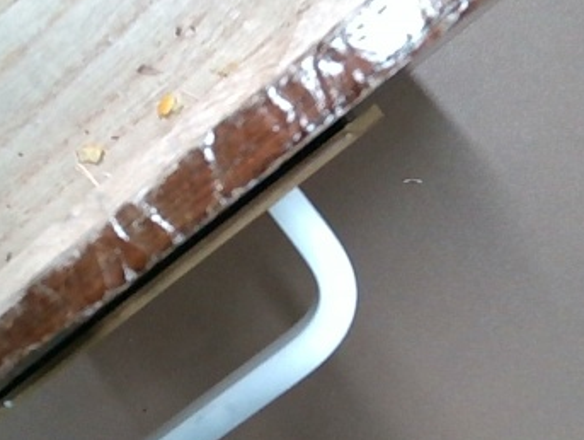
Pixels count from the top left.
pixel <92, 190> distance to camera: 15.6 cm.
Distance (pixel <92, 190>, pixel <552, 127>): 18.4 cm.
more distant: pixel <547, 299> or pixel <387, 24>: Pixel <547, 299>.
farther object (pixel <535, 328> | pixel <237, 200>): Pixel <535, 328>.
